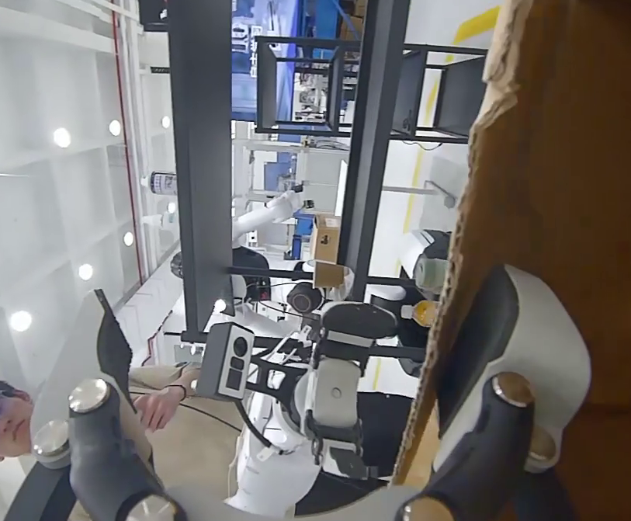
Between pixel <385, 114> and pixel <502, 385>, the one that comes first in depth is pixel <502, 385>.
Between pixel <385, 114> and pixel <385, 335>, the distance is 41.0 cm.
Seen from the camera, of pixel <336, 368> and pixel <107, 501> the further one is pixel <336, 368>.
The camera is separated from pixel <213, 356> by 31.5 cm.
Measured from the camera, the farther of pixel <385, 335> and pixel <505, 454> is pixel <385, 335>.
Straight-line distance, pixel <502, 385> to pixel <505, 454>: 1.2 cm.
